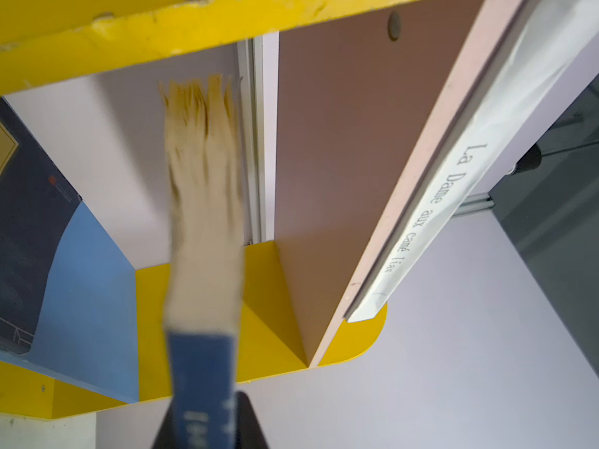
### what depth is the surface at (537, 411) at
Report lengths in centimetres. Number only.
77.2

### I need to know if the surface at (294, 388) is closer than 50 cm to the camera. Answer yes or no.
No.

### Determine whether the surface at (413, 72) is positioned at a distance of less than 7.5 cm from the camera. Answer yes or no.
No.

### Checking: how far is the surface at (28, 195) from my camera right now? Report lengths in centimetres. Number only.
21.5

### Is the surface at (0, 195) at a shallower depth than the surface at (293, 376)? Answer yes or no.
Yes.

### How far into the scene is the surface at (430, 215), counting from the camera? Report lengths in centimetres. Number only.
19.8

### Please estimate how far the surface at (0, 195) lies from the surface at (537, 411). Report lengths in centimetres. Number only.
91.3

